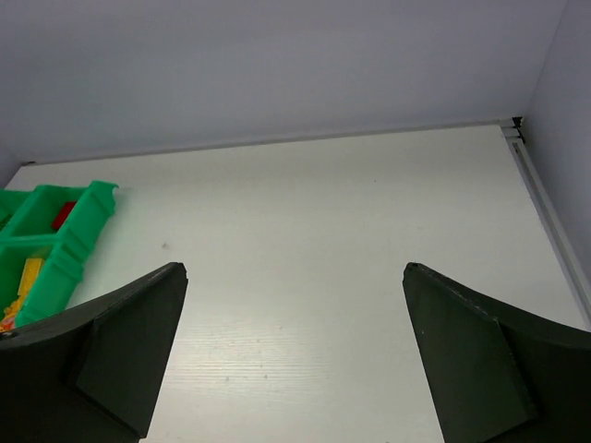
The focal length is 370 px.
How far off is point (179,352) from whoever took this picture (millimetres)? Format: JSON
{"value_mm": 516}

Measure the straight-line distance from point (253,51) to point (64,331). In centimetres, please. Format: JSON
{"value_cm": 65.8}

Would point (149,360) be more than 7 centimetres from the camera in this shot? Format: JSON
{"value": true}

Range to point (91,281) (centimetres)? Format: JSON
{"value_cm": 62.7}

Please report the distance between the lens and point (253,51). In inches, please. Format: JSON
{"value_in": 25.5}

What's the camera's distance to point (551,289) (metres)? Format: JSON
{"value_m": 0.475}

